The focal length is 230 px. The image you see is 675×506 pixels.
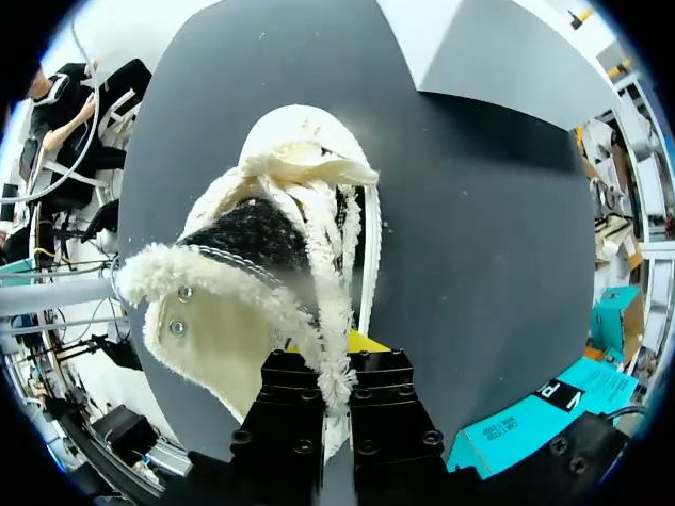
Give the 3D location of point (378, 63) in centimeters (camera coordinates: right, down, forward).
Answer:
(4.3, -20.0, 17.2)

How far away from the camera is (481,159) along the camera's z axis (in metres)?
0.172

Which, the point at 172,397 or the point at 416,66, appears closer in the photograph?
the point at 416,66

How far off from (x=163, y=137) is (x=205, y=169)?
0.315 feet

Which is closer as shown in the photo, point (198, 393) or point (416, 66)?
point (416, 66)

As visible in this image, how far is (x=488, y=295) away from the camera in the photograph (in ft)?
0.573

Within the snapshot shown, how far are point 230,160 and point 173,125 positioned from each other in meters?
0.115

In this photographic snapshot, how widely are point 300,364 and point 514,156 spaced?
271 millimetres

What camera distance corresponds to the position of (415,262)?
176mm

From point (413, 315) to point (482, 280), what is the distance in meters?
0.074

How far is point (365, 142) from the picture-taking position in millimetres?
174

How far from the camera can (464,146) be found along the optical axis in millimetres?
172

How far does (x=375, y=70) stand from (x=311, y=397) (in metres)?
0.266

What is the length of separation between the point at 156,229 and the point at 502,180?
1.183 feet

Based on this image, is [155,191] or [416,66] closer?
[416,66]

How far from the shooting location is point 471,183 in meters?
0.173

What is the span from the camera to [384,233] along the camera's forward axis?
0.176m

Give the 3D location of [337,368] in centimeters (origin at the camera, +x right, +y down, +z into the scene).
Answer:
(0.0, 4.5, 7.9)

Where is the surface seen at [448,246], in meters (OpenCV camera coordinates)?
(0.094, -0.005, 0.175)

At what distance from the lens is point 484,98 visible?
16.3 cm

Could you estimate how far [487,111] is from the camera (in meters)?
0.171
